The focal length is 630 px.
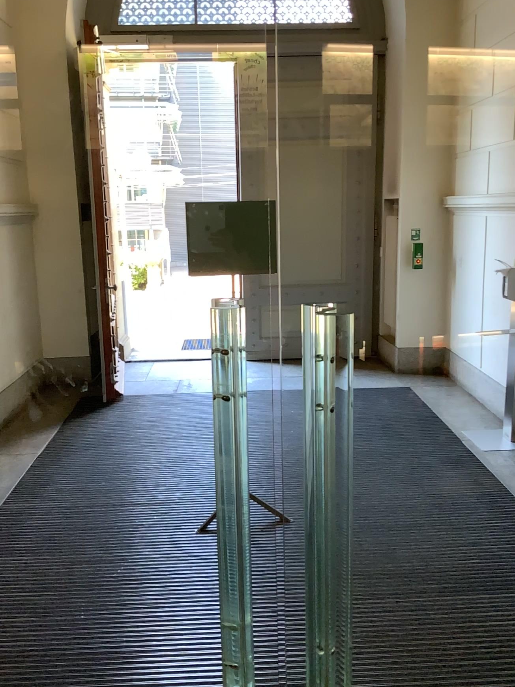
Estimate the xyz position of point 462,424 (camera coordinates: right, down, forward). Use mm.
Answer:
(1614, 632, 4986)

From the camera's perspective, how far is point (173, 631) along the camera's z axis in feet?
8.91

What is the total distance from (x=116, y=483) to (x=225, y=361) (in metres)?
2.81

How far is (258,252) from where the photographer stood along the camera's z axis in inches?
136

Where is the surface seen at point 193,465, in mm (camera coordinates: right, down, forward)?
(-448, 855, 4439)

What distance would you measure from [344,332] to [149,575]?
2152mm

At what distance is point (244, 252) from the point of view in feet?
11.4

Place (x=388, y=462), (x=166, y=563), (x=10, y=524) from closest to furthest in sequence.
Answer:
(x=166, y=563)
(x=10, y=524)
(x=388, y=462)

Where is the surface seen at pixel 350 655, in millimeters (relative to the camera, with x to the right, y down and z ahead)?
(371, 1242, 2560)

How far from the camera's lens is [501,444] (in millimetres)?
4550

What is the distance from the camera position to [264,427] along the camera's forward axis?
5016 mm

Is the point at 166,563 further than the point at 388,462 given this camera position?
No

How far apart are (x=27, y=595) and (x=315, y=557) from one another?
4.56 feet

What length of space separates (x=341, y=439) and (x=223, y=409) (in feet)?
1.19

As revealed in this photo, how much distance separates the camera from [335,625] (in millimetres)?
2712

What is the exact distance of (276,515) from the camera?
3.60m

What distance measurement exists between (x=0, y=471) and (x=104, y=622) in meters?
1.87

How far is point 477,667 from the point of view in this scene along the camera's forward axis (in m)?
2.50

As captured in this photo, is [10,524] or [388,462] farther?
[388,462]

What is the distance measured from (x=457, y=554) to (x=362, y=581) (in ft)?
1.85

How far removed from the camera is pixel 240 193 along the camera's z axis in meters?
1.65

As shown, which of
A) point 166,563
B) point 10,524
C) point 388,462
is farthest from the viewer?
point 388,462
